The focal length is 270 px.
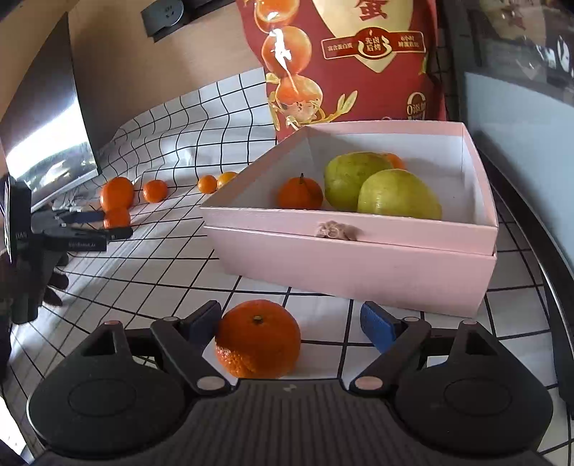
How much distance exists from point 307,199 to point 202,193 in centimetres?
20.9

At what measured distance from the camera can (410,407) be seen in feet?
0.148

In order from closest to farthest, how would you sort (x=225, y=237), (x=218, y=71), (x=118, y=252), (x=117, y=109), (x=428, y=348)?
(x=428, y=348)
(x=225, y=237)
(x=118, y=252)
(x=218, y=71)
(x=117, y=109)

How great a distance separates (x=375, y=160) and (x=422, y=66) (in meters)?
0.137

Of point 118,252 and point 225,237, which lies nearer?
point 225,237

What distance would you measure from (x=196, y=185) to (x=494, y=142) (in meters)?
0.439

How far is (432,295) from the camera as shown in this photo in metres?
0.136

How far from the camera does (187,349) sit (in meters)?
0.070

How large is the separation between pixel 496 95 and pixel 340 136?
0.609ft

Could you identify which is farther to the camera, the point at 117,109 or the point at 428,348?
the point at 117,109

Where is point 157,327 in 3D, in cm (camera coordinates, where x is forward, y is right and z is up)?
(8.2, -4.6, -3.0)

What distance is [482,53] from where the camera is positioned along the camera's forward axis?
20.9 cm

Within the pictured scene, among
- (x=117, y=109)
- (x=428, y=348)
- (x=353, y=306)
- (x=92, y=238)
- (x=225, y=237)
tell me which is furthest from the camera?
(x=117, y=109)

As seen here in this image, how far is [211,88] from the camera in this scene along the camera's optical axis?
41.7 centimetres

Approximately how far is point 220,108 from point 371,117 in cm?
29.7

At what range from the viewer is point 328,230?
0.142 m

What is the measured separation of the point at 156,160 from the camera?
475 millimetres

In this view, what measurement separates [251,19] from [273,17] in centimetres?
4.5

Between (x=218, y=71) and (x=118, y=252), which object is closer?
(x=118, y=252)

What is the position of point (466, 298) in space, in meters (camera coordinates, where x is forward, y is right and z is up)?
(0.126, 0.100, -0.033)

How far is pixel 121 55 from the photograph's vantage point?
395 millimetres

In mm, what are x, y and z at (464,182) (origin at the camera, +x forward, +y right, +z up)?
(233, 183, 62)

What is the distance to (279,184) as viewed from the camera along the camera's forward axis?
26.8 cm
